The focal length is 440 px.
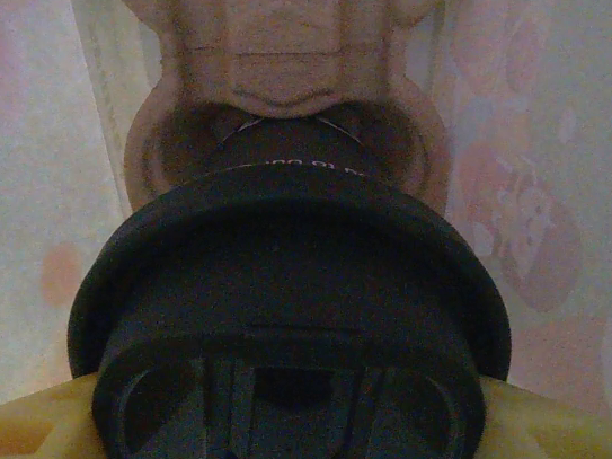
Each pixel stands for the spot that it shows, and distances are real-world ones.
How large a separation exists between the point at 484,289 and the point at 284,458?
0.155 feet

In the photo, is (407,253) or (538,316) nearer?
(407,253)

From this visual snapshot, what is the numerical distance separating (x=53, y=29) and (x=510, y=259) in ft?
0.702

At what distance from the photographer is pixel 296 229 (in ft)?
0.256

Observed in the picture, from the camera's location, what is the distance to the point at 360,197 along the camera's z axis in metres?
0.077

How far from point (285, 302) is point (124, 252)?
0.105ft

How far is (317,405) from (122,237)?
0.045m

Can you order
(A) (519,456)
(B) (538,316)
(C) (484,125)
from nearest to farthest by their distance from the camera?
(A) (519,456) < (C) (484,125) < (B) (538,316)

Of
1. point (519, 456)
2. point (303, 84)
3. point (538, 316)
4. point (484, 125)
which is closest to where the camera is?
point (519, 456)

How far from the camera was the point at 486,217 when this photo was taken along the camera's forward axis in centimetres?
20.0

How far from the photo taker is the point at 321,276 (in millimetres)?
71

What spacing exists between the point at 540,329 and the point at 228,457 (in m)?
0.207

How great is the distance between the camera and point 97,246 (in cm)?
20.3

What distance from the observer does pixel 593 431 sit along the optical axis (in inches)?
2.84

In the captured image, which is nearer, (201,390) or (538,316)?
(201,390)

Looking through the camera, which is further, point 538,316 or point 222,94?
point 538,316

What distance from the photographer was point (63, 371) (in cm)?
24.1

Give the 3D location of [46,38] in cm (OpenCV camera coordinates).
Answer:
(-9.6, -7.1, 16.0)

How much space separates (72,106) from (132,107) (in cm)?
2.4

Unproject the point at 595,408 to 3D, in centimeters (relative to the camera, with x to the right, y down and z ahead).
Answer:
(16.9, 10.5, 26.2)

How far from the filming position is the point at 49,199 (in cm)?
19.1

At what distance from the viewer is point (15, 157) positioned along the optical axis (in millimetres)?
181

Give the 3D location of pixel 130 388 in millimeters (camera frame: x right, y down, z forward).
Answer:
(-28, 25, 68)
